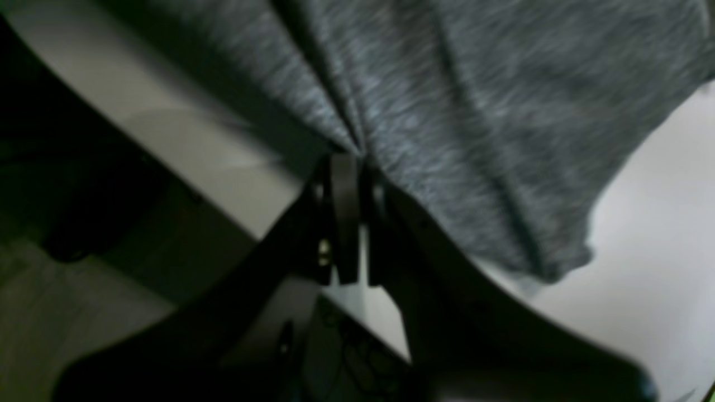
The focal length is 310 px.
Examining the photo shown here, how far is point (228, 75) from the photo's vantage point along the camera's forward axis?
0.105 metres

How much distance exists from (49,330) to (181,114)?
922 mm

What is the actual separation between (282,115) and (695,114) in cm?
22.8

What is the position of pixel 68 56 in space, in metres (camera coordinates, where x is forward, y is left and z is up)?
(0.091, 0.088, 0.044)

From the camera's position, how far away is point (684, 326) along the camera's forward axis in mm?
220

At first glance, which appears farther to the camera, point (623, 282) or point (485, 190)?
point (623, 282)

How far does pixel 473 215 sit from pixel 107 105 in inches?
5.57

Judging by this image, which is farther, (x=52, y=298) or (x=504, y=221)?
(x=52, y=298)

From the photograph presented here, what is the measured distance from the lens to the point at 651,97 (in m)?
0.154

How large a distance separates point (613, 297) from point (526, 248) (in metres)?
0.091

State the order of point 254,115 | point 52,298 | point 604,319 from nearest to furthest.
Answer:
point 254,115 < point 604,319 < point 52,298

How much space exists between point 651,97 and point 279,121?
0.186 meters

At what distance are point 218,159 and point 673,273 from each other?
28.1 centimetres

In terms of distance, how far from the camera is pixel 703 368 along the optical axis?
246mm

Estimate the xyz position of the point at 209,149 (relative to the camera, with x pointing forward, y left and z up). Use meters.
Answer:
(0.106, 0.052, 0.018)

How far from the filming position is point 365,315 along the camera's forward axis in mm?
138

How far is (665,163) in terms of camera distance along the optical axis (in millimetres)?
171

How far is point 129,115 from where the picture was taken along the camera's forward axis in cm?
9.7

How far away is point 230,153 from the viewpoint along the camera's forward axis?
108mm

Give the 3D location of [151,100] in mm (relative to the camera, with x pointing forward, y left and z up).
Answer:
(98, 67, 33)

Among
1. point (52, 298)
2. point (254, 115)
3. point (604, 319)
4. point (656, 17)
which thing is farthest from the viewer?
point (52, 298)

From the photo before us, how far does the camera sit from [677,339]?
221mm

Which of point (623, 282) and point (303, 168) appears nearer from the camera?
point (303, 168)
